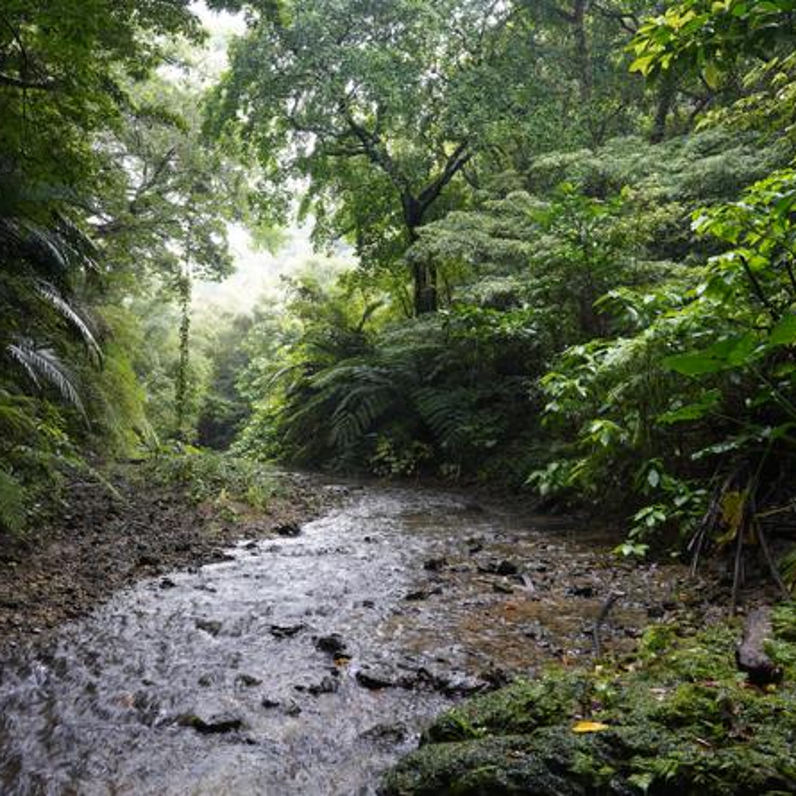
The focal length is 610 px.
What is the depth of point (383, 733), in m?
2.04
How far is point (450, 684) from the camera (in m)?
2.37
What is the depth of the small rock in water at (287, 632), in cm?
299.4
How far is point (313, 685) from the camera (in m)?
2.39
